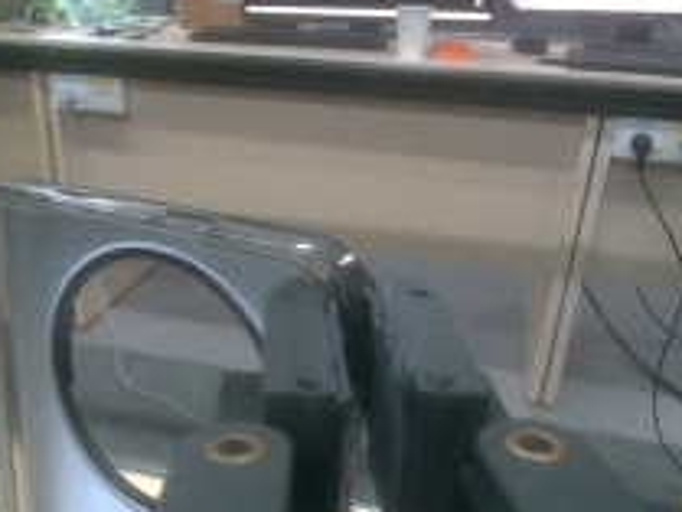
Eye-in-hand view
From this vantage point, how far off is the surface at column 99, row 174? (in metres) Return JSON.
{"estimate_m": 1.7}
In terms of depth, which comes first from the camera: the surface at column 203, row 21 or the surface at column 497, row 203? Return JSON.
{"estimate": "surface at column 497, row 203"}
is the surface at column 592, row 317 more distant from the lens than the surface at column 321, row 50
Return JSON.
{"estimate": true}
